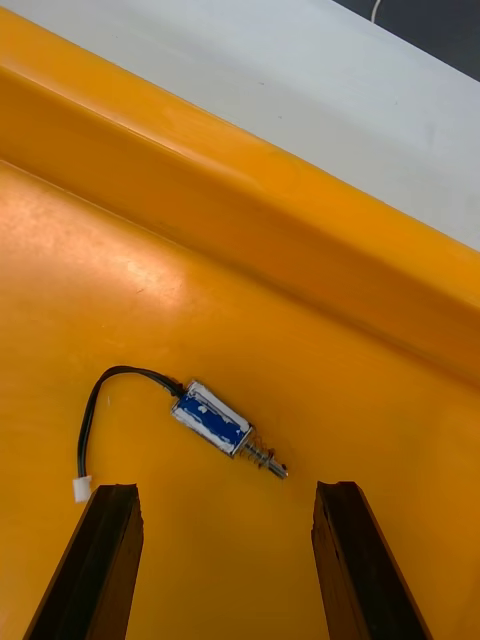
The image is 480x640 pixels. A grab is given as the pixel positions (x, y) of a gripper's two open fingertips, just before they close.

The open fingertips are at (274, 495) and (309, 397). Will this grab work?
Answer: No

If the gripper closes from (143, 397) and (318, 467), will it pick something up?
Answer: Yes

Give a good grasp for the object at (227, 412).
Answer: [[204, 472], [262, 394]]

